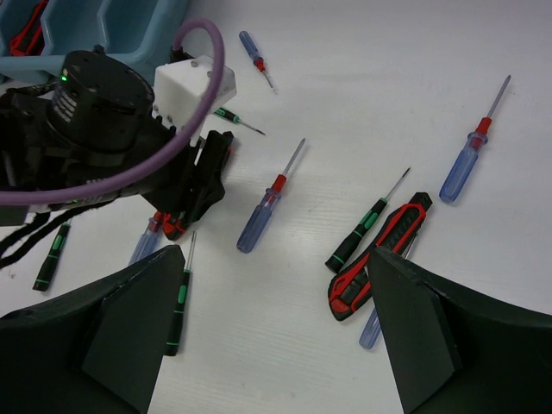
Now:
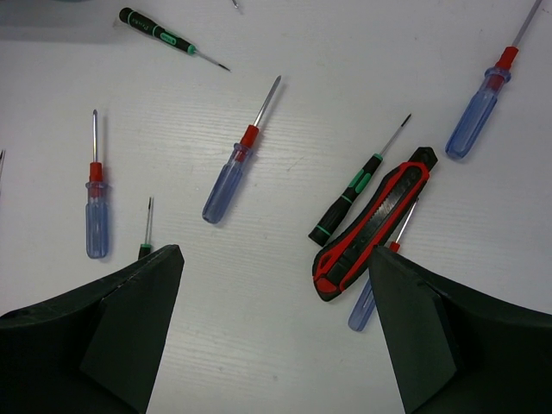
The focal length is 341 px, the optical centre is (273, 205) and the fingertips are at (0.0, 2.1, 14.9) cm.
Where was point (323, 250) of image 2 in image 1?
[338, 275]
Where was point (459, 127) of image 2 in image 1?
[449, 177]
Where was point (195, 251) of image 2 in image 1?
[228, 277]
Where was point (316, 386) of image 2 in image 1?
[330, 403]
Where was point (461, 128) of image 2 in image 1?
[450, 178]
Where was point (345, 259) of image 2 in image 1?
[356, 283]
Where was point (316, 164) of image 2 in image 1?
[333, 206]
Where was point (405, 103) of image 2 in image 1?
[405, 159]
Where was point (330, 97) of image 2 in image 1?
[345, 155]
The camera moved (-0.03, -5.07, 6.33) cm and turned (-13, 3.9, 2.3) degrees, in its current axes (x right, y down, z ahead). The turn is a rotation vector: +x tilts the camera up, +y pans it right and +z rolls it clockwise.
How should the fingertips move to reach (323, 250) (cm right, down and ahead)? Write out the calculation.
In image 1: (338, 275)
Lens distortion: small
Without the rotation = (338, 275) rotated by (13, -3.9, -2.3) degrees = (314, 194)
Shift in y = 194 - 250 = -56 px
Pixels from centre = 194 - 205 = -11 px
Depth = (focal length * move down - pixels from centre * move ahead) / shift = (341 * (-5.07) - (-11) * 6.33) / (-56) = (-1728.87 - (-69.63)) / (-56) = -1659.24 / (-56) = 29.6 cm
Right of the camera = (x - centre x) * depth / focal length = (323 - 273) * 29.6 / 341 = 4.3 cm
Down from the camera = (y - centre y) * depth / focal length = (250 - 205) * 29.6 / 341 = 3.9 cm
Offset = (right, down, depth) - fingertips = (4.3, 3.9, 29.6) - (0.0, 2.1, 14.9) = (4.3, 1.8, 14.7) cm
Between the fingers? no
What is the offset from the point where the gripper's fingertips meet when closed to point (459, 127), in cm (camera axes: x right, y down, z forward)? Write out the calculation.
In image 1: (449, 177)
Lens distortion: small
Without the rotation = (449, 177) rotated by (13, -3.9, -2.3) degrees = (425, 92)
Shift in y = 92 - 127 = -35 px
Pixels from centre = 92 - 205 = -113 px
Depth = (focal length * move down - pixels from centre * move ahead) / shift = (341 * (-5.07) - (-113) * 6.33) / (-35) = (-1728.87 - (-715.29)) / (-35) = -1013.58 / (-35) = 29.0 cm
Right of the camera: about 16.0 cm
Down from the camera: about -6.8 cm
Offset = (right, down, depth) - fingertips = (16.0, -6.8, 29.0) - (0.0, 2.1, 14.9) = (16.0, -8.9, 14.1) cm
Between the fingers? no
